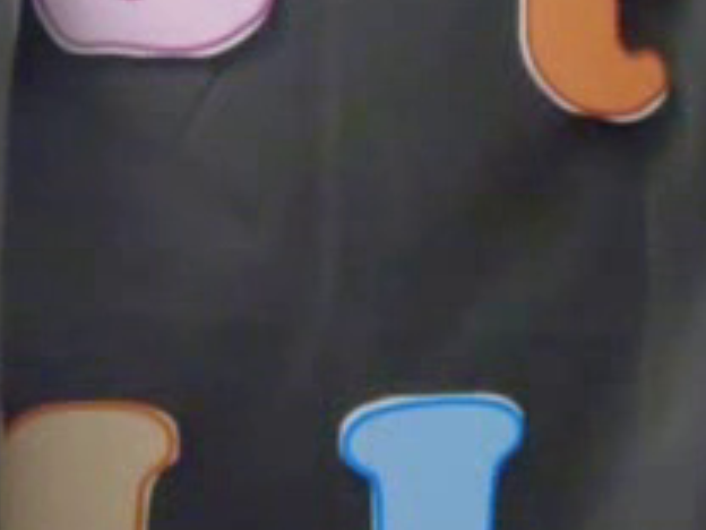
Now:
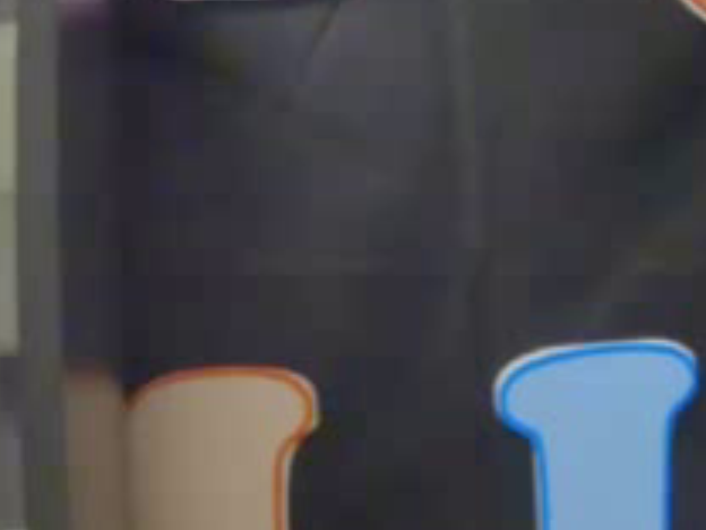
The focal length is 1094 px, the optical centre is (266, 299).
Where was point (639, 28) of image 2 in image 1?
[495, 107]
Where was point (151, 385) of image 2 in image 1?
[26, 415]
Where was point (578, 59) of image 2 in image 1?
[436, 132]
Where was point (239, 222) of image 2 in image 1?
[114, 267]
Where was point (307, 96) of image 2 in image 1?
[185, 152]
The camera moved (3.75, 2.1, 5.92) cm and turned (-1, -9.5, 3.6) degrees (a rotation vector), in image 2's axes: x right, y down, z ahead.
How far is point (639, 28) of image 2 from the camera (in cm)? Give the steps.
Same point in image 1: (495, 107)
Lens distortion: too large to triangulate
Depth by eye ≈ 75.9 cm
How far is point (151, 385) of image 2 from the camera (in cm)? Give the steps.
Same point in image 1: (26, 415)
Lens distortion: too large to triangulate
Depth by eye ≈ 70.9 cm
